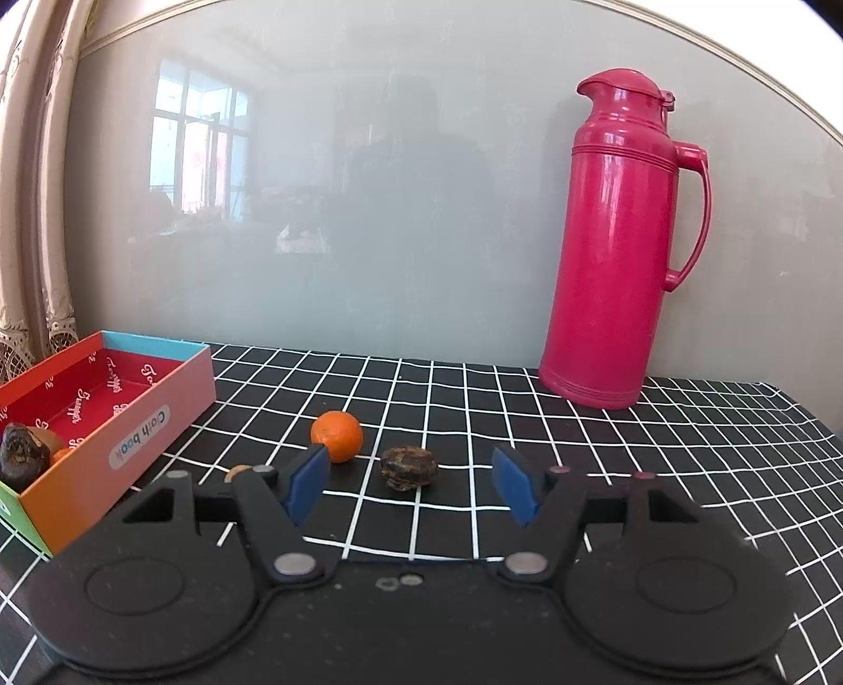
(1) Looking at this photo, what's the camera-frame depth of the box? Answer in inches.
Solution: 13.0
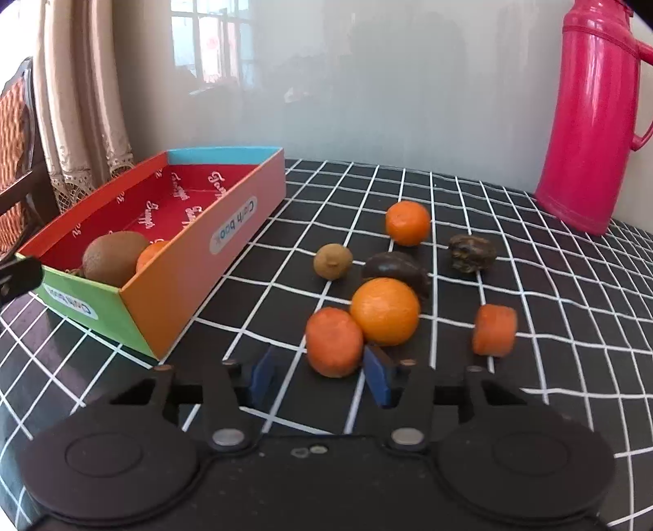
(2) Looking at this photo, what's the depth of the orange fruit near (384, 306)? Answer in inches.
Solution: 6.2
